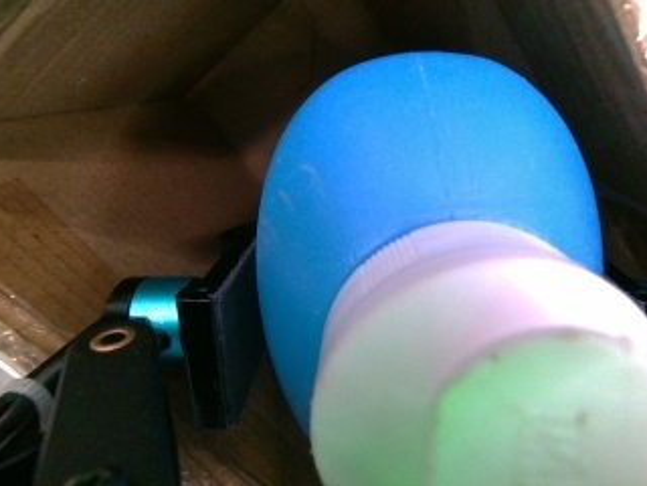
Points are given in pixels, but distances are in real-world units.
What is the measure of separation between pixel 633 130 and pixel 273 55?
0.570ft

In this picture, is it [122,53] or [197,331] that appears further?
[122,53]

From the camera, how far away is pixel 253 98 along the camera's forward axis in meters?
0.213

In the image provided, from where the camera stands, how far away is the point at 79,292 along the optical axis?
0.080 metres

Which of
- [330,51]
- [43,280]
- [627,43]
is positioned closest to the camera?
[627,43]

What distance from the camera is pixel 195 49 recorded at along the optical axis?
0.156 meters

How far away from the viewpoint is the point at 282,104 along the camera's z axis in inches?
8.39

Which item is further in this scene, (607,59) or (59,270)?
(59,270)

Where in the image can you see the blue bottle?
(421, 193)

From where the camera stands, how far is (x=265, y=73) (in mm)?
209

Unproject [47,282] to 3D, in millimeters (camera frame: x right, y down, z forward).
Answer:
(-46, 7, 79)

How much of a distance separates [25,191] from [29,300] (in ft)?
0.085

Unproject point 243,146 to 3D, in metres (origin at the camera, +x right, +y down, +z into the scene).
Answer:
(-0.038, -0.047, 0.218)

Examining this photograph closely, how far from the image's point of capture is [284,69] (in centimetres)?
20.8

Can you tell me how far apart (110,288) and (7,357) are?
1.8cm

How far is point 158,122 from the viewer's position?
0.529 ft

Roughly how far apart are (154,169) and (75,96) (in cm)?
3.1

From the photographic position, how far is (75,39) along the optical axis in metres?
0.085
